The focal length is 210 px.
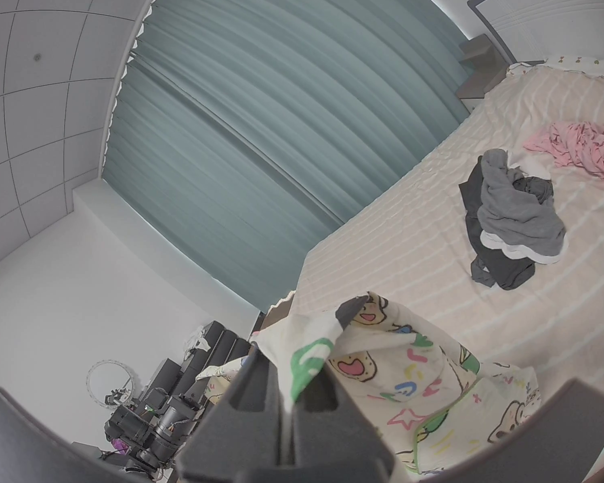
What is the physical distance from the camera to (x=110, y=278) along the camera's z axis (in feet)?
5.78

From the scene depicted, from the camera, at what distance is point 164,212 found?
80.70 inches

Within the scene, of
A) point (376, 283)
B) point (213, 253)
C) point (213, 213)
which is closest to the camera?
point (376, 283)

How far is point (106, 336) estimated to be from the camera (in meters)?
1.51

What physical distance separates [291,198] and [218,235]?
0.92 meters

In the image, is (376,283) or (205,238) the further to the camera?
(205,238)

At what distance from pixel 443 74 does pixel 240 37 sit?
1466 mm

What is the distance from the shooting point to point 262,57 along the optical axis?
1.10 metres

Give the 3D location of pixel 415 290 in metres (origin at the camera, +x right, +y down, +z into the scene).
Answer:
(0.376, 0.164, 0.649)

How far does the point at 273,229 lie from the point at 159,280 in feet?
4.84

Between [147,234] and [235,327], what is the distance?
5.146ft

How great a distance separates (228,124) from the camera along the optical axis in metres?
1.42

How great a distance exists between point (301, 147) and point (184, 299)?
6.681ft

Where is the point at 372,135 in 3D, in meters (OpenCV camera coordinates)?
(0.503, -0.721, 1.320)

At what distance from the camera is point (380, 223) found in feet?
3.63

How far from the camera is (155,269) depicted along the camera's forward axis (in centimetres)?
203.8

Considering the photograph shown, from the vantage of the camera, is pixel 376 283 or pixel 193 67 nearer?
pixel 376 283

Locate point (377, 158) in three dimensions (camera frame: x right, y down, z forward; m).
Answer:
(0.553, -0.582, 1.403)

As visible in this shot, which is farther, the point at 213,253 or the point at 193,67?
the point at 213,253

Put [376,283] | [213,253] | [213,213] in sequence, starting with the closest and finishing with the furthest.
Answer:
[376,283], [213,213], [213,253]

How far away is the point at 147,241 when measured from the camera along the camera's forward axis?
6.919ft

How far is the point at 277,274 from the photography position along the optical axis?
2219 millimetres

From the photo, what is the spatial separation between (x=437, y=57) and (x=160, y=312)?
3.43m
